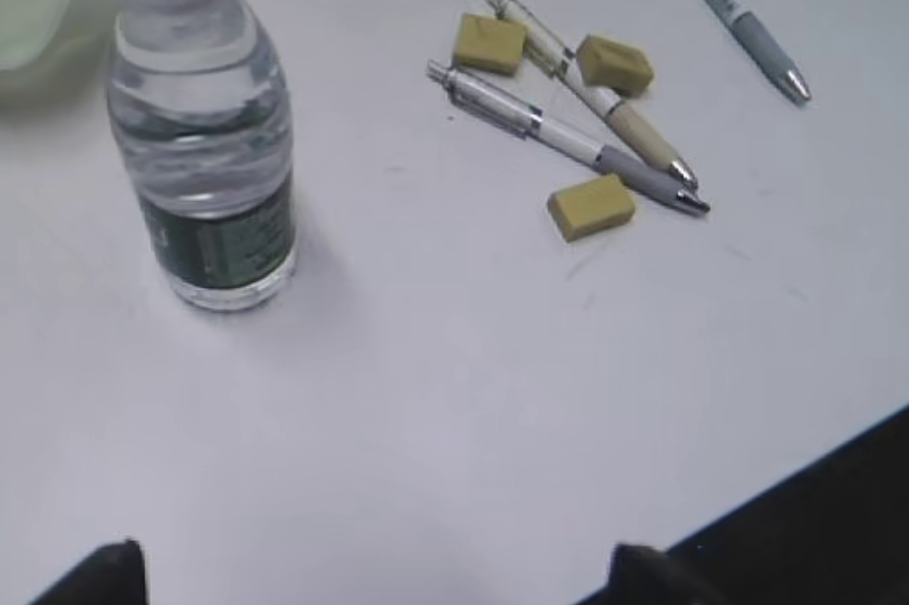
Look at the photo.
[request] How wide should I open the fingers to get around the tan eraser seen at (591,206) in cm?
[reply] 2.2 cm
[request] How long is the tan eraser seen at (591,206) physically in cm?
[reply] 3.5 cm
